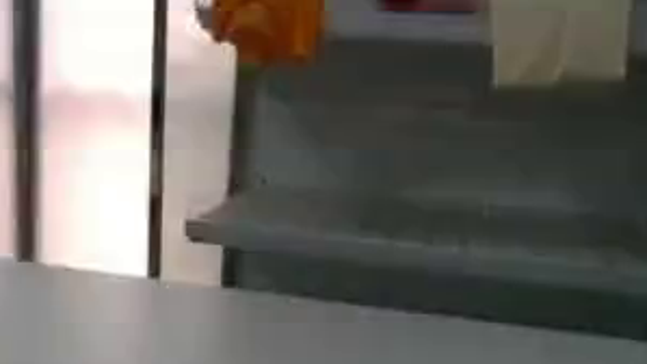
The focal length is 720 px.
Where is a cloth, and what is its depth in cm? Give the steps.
Location: (555, 18)
Endpoints: (490, 32), (628, 32)
Apparent size = 628 - 490 = 138 px
Physical size: about 19.5 cm
Depth = focal length * physical size / apparent size = 720 * 19.5 / 138 = 101.7 cm
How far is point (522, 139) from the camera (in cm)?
144.3
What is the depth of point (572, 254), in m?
1.18
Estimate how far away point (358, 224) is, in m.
1.30
